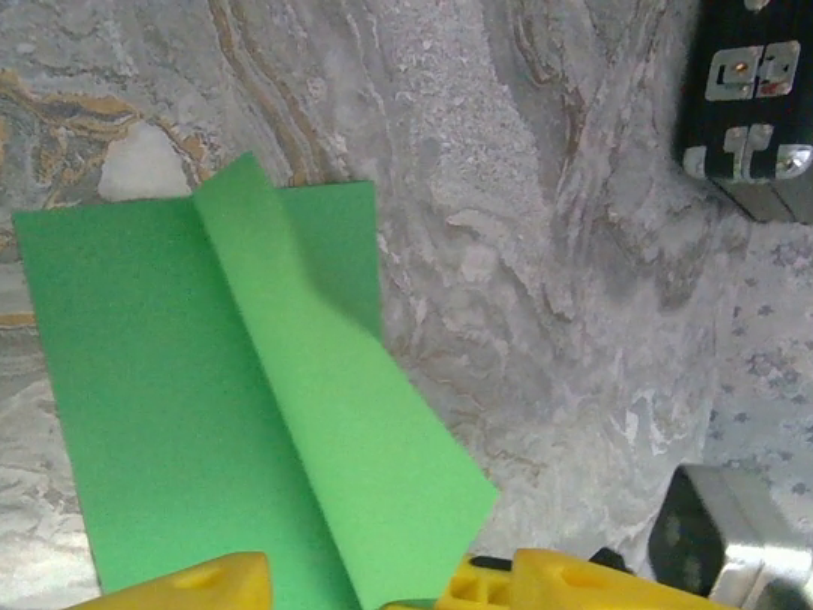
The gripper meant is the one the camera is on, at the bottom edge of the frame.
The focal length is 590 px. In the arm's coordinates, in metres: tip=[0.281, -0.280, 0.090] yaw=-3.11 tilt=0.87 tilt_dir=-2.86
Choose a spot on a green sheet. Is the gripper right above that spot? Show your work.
Green sheet: at (241, 413)
Going straight down, the gripper lands at: (153, 456)
Offset right in the picture: about 0.025 m
Offset up in the picture: about 0.004 m
Picture right, in the arm's axes = (cos(yaw), sin(yaw)) = (cos(-3.11), sin(-3.11)) = (-1.000, -0.032)
Picture up, in the arm's axes = (-sin(yaw), cos(yaw)) = (0.032, -1.000)
Move = offset right * picture right + offset up * picture up = 0.025 * (-1.000, -0.032) + 0.004 * (0.032, -1.000) = (-0.025, -0.005) m
New position = tip + move = (0.281, -0.280) + (-0.025, -0.005) = (0.256, -0.285) m
Length of the move = sqrt((-0.025)^2 + (-0.005)^2) = 0.025 m
Lined up (within 0.02 m)? 0.025 >= 0.02, so no
